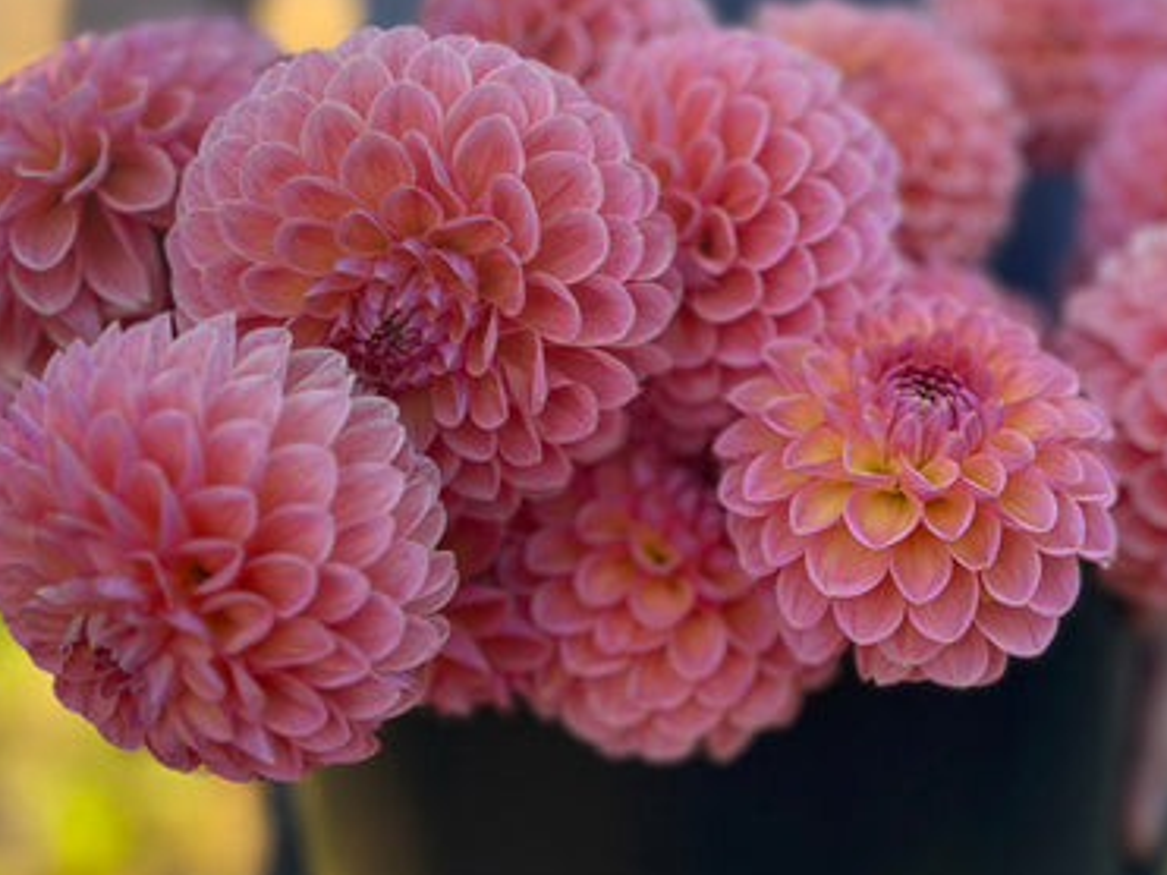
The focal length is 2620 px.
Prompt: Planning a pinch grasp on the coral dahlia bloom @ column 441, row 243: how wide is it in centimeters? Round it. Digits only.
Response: 11

